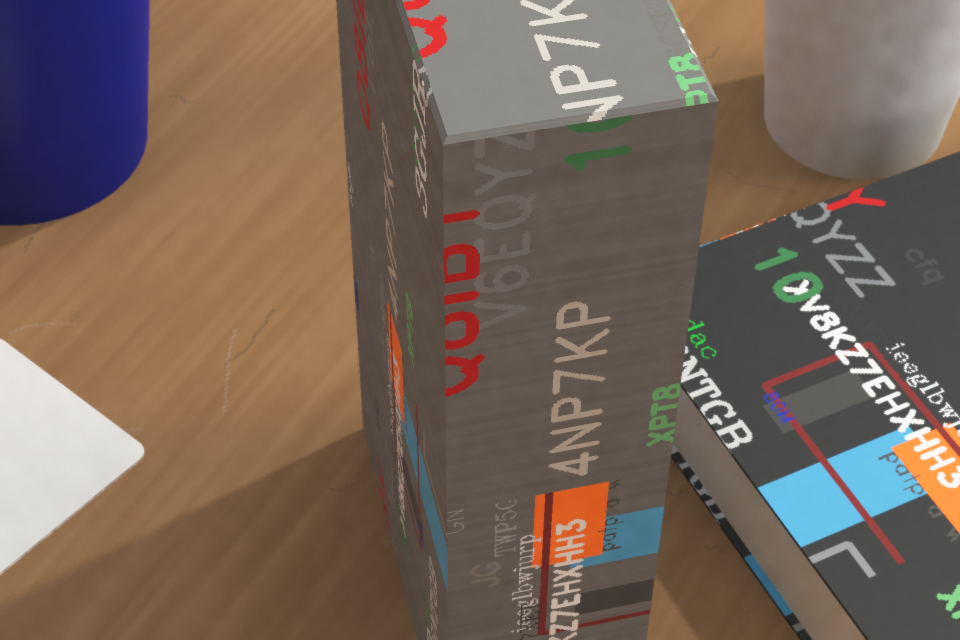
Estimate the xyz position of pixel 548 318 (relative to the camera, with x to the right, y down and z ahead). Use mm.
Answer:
(10, 0, 282)

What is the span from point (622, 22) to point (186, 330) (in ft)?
0.70

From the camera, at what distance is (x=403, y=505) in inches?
14.87

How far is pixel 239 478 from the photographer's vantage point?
426 mm

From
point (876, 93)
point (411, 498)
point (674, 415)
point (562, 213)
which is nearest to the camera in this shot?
point (562, 213)

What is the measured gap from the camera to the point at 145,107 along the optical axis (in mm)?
486

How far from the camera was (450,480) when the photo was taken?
0.31 m

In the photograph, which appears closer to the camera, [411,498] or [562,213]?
[562,213]

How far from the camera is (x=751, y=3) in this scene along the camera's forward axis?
53.9 centimetres

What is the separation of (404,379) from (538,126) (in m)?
0.10

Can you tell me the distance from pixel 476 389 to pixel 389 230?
0.146 ft

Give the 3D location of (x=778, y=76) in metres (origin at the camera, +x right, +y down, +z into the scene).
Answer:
(0.076, -0.062, 0.482)

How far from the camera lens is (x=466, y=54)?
0.26m

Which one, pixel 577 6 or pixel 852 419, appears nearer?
pixel 577 6

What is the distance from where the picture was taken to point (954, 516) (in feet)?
1.27

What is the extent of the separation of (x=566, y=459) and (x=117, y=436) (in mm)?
156

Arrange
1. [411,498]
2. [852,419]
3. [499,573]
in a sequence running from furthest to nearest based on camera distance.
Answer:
[852,419] > [411,498] > [499,573]

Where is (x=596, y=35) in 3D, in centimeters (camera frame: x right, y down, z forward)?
(1.6, -4.0, 26.5)

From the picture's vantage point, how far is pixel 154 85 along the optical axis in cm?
51.4

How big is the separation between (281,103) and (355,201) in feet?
0.48

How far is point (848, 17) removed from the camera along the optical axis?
1.467ft

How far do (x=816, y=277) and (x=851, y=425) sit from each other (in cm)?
4.3
